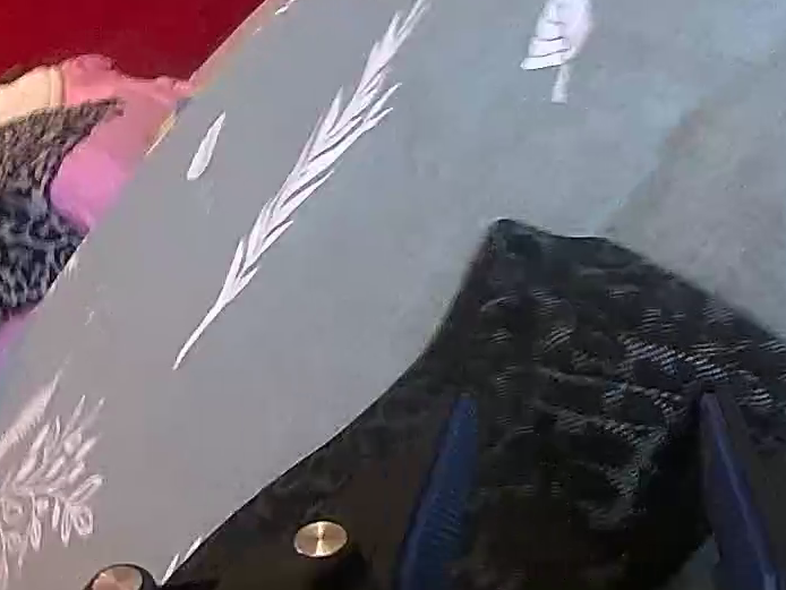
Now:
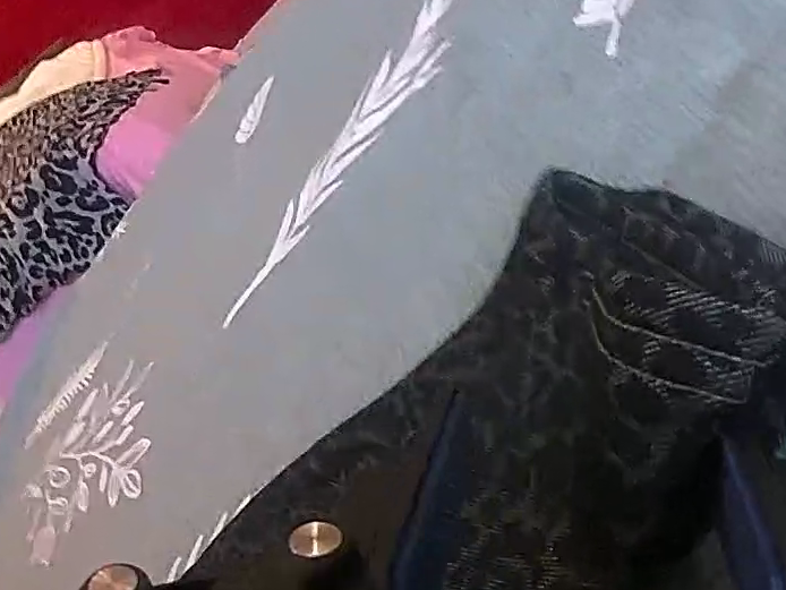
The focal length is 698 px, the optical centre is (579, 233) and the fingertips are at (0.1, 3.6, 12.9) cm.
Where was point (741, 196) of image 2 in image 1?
[687, 250]
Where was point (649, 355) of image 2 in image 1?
[610, 403]
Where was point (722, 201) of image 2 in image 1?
[668, 255]
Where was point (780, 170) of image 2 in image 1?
[726, 224]
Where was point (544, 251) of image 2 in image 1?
[482, 300]
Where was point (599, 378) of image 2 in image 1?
[553, 430]
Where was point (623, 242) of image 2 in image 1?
[572, 298]
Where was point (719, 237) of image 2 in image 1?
[666, 291]
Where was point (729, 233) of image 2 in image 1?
[676, 288]
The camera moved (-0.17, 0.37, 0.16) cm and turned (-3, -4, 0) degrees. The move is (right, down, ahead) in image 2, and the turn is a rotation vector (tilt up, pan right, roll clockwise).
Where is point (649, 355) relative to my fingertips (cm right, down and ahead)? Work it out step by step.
In image 1: (610, 403)
Lens distortion: too large to triangulate
Depth ≈ 13.6 cm
Right of the camera = (x - centre x) × depth / focal length = (649 - 579) × 13.6 / 698 = 1.4 cm
Down from the camera = (y - centre y) × depth / focal length = (355 - 233) × 13.6 / 698 = 2.4 cm
Offset = (right, down, depth) - fingertips = (1.4, 2.4, 13.6) - (0.1, 3.6, 12.9) = (1.3, -1.2, 0.7) cm
Between the fingers? maybe
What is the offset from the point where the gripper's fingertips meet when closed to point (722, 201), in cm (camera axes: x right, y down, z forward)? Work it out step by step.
In image 1: (668, 255)
Lens distortion: too large to triangulate
Depth ≈ 17.9 cm
Right of the camera = (x - centre x) × depth / focal length = (722 - 579) × 17.9 / 698 = 3.7 cm
Down from the camera = (y - centre y) × depth / focal length = (201 - 233) × 17.9 / 698 = -0.8 cm
Offset = (right, down, depth) - fingertips = (3.7, -0.8, 17.9) - (0.1, 3.6, 12.9) = (3.6, -4.4, 5.0) cm
Between the fingers? no
